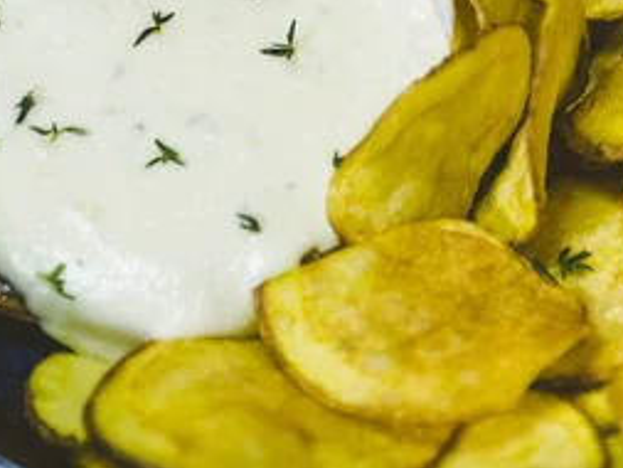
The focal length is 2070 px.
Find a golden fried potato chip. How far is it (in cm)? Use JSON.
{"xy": [242, 427], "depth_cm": 31.7}
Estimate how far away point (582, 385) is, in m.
0.342
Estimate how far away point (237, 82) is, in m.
0.370
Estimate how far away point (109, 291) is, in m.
0.354
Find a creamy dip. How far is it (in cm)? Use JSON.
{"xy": [161, 50], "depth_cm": 37.3}
